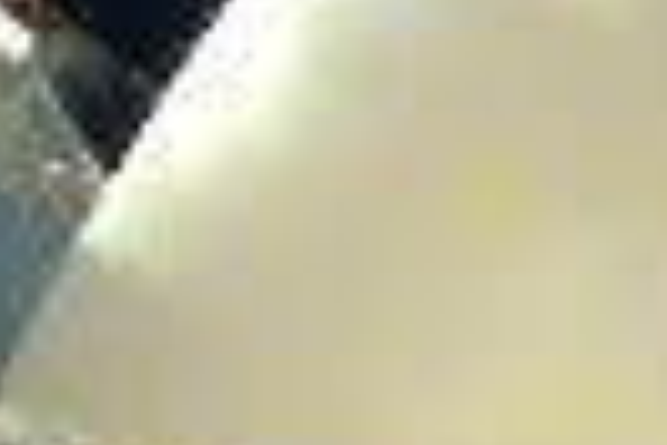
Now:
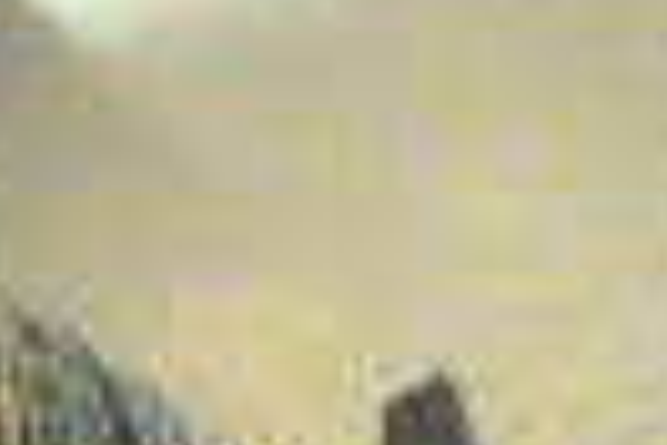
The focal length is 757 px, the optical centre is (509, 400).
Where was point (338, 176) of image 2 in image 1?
[607, 429]
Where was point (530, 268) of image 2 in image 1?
out of view
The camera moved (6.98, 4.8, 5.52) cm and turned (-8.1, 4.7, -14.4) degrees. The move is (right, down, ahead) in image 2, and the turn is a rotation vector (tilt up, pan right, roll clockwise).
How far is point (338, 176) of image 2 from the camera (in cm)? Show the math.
Same point in image 1: (607, 429)
Lens distortion: small
With the camera's turn undone = (607, 429) rotated by (8.1, -4.7, 14.4) degrees = (548, 339)
Shift in x = 548 - 338 = 210 px
Pixels from centre = 548 - 509 = 39 px
Depth = (focal length · move right - pixels from centre · move ahead) / shift = (757 · 6.98 - 39 · 5.52) / 210 = (5283.86 - 215.28) / 210 = 5068.58 / 210 = 24.1 cm
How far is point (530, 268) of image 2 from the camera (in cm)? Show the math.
Same point in image 1: out of view, so can't triangulate
Estimated depth ≈ 18.6 cm
